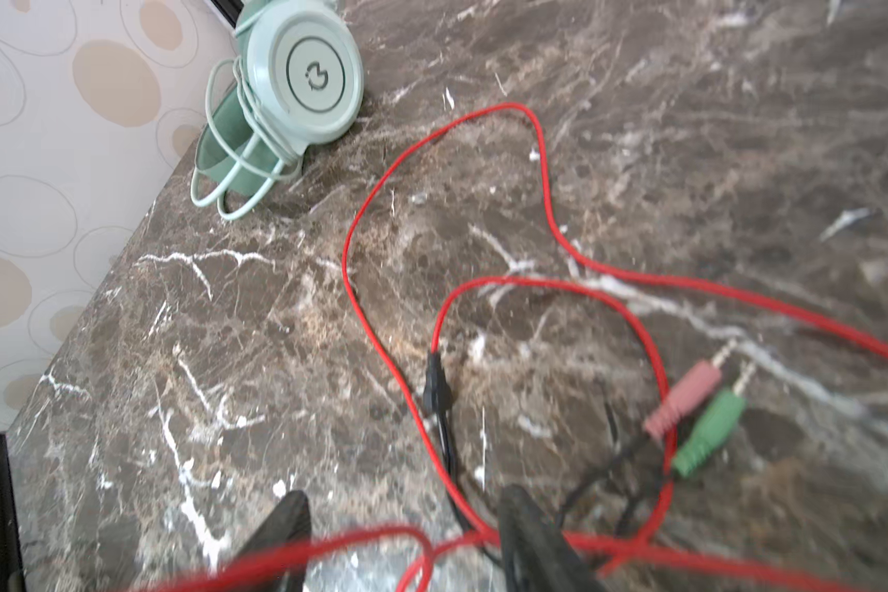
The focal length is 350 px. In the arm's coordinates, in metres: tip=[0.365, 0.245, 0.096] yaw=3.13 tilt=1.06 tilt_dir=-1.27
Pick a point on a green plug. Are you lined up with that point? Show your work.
Green plug: at (718, 421)
Going straight down, the gripper lands at: (489, 509)
Gap right in the picture ≈ 0.091 m
Gap up in the picture ≈ 0.025 m
Picture right, in the arm's axes = (cos(yaw), sin(yaw)) = (cos(3.13), sin(3.13)) = (-1.000, 0.012)
Picture up, in the arm's axes = (-sin(yaw), cos(yaw)) = (-0.012, -1.000)
Move = gap right × picture right + gap up × picture up = 0.091 × (-1.000, 0.012) + 0.025 × (-0.012, -1.000) = (-0.091, -0.024) m
Target = tip + move = (0.365, 0.245) + (-0.091, -0.024) = (0.274, 0.221) m
Distance to move = √((-0.091)² + (-0.024)²) = 0.094 m
Lined up (within 0.02 m)? 0.094 ≥ 0.02, so no
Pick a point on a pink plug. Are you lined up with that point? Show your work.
Pink plug: at (697, 385)
Going straight down, the gripper lands at: (489, 509)
Gap right in the picture ≈ 0.089 m
Gap up in the picture ≈ 0.038 m
Picture right, in the arm's axes = (cos(yaw), sin(yaw)) = (cos(3.13), sin(3.13)) = (-1.000, 0.012)
Picture up, in the arm's axes = (-sin(yaw), cos(yaw)) = (-0.012, -1.000)
Move = gap right × picture right + gap up × picture up = 0.089 × (-1.000, 0.012) + 0.038 × (-0.012, -1.000) = (-0.089, -0.037) m
Target = tip + move = (0.365, 0.245) + (-0.089, -0.037) = (0.276, 0.208) m
Distance to move = √((-0.089)² + (-0.037)²) = 0.096 m
Lined up (within 0.02 m)? 0.096 ≥ 0.02, so no
